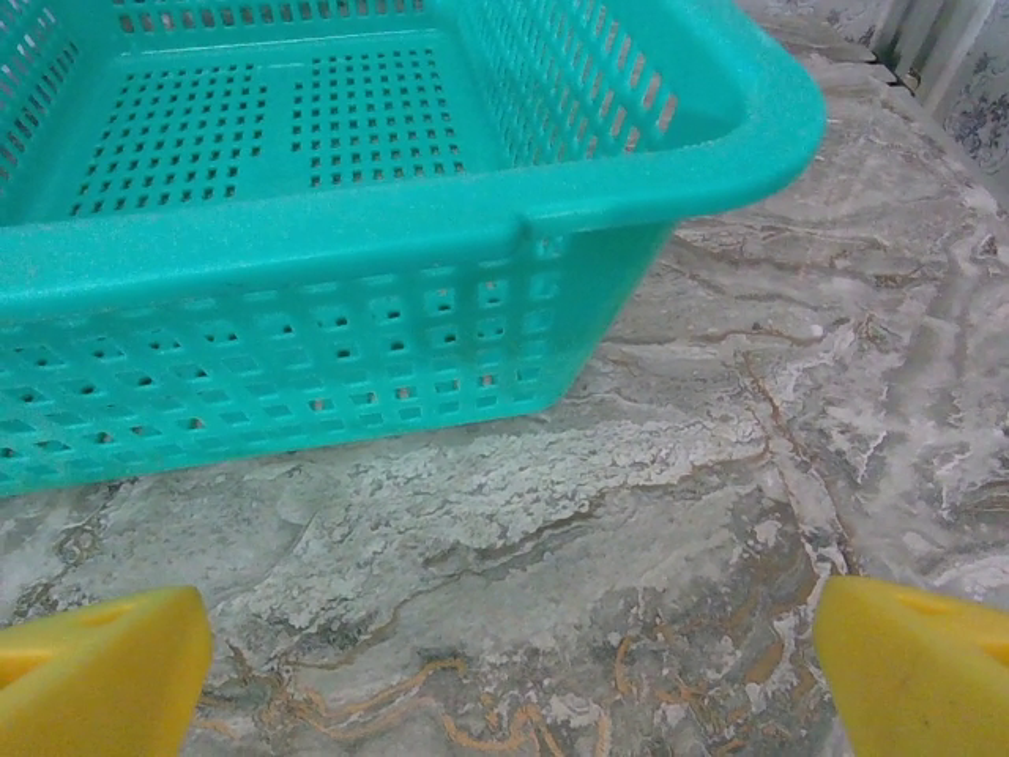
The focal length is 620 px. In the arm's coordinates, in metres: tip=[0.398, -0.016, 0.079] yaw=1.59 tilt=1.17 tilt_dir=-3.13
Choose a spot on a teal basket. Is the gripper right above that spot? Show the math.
Teal basket: pixel (312, 221)
Spot straight below the gripper: (512, 715)
Offset right in the picture ≈ -0.027 m
Offset up in the picture ≈ 0.037 m
Picture right, in the arm's axes = (cos(yaw), sin(yaw)) = (cos(1.59), sin(1.59)) = (-0.019, 1.000)
Picture up, in the arm's axes = (-sin(yaw), cos(yaw)) = (-1.000, -0.019)
Move = offset right × picture right + offset up × picture up = -0.027 × (-0.019, 1.000) + 0.037 × (-1.000, -0.019) = (-0.036, -0.028) m
New position = tip + move = (0.398, -0.016) + (-0.036, -0.028) = (0.362, -0.044) m
Length of the move = √((-0.036)² + (-0.028)²) = 0.046 m
Lined up (within 0.02 m)? 0.046 ≥ 0.02, so no
